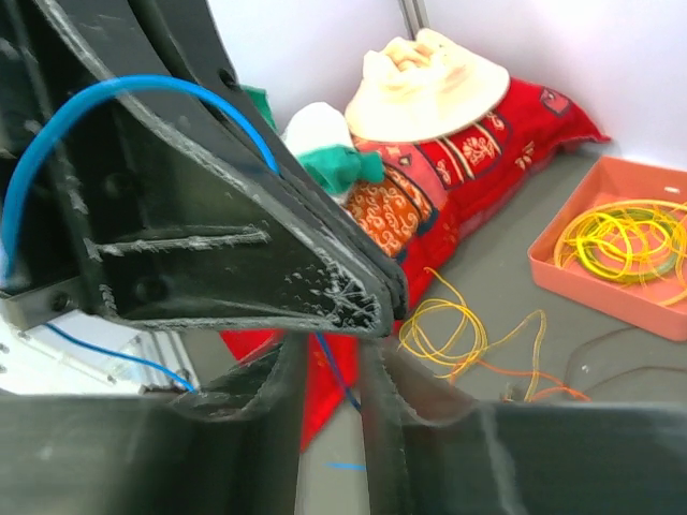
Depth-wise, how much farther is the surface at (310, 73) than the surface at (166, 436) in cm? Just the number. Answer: 72.6
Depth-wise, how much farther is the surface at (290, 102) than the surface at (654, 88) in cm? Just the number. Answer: 20.8
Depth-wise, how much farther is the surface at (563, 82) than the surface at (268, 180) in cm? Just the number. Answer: 55.7
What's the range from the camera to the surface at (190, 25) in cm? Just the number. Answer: 11.5
